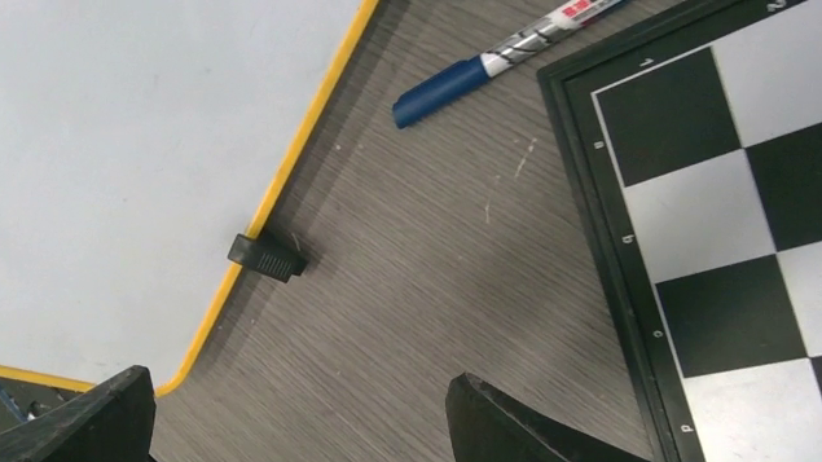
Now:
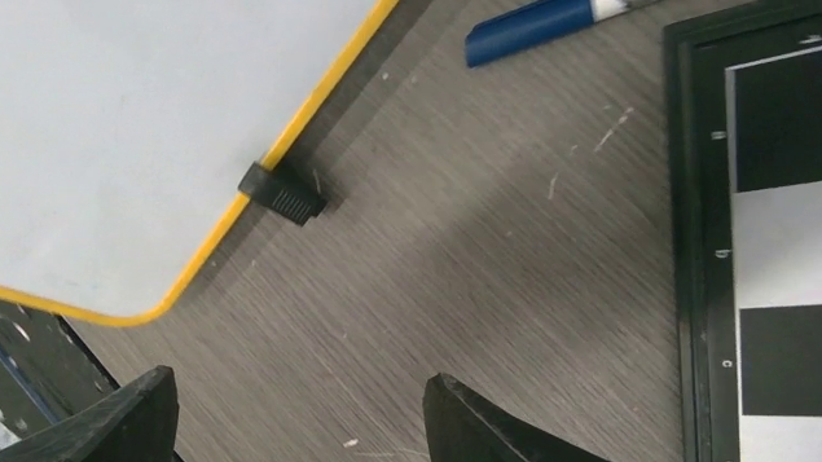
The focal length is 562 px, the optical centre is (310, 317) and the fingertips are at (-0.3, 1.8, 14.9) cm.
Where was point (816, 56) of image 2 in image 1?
[656, 72]
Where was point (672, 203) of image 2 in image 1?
[579, 203]
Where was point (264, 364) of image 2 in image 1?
[273, 412]
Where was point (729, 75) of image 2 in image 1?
[594, 98]
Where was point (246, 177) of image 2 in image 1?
[233, 247]
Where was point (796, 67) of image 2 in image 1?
[643, 83]
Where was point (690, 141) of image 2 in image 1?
[577, 152]
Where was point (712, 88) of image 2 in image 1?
[584, 109]
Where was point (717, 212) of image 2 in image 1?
[615, 204]
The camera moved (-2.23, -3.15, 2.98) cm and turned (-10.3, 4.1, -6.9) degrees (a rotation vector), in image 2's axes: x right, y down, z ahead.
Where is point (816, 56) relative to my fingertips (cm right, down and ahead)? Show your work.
Same point in image 1: (656, 72)
Lens distortion: small
Without the rotation = (656, 72) rotated by (10.3, -4.1, 6.9) degrees = (665, 0)
Parallax in x = 665 - 816 = -151 px
Pixels from centre = 665 - 310 = 355 px
Depth = (focal length * move right - pixels from centre * move ahead) / parallax = (562 * (-2.23) - 355 * 2.98) / (-151) = (-1253.26 - 1057.9) / (-151) = -2311.16 / (-151) = 15.3 cm
Right of the camera ~ 13.9 cm
Down from the camera ~ -7.2 cm
From the fingertips = (right, down, depth) - fingertips = (13.9, -7.2, 15.3) - (-0.3, 1.8, 14.9) = (14.2, -9.0, 0.4) cm
Would closing now pinch that exact spot? no
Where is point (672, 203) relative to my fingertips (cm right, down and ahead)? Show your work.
Same point in image 1: (579, 203)
Lens distortion: small
Without the rotation = (579, 203) rotated by (10.3, -4.1, 6.9) degrees = (561, 131)
Parallax in x = 561 - 672 = -111 px
Pixels from centre = 561 - 310 = 251 px
Depth = (focal length * move right - pixels from centre * move ahead) / parallax = (562 * (-2.23) - 251 * 2.98) / (-111) = (-1253.26 - 747.98) / (-111) = -2001.24 / (-111) = 18.0 cm
Right of the camera = (x - centre x) * depth / focal length = (672 - 310) * 18.0 / 562 = 11.6 cm
Down from the camera = (y - centre y) * depth / focal length = (203 - 317) * 18.0 / 562 = -3.7 cm
From the fingertips = (right, down, depth) - fingertips = (11.6, -3.7, 18.0) - (-0.3, 1.8, 14.9) = (11.9, -5.5, 3.1) cm
Would closing now pinch that exact spot? no
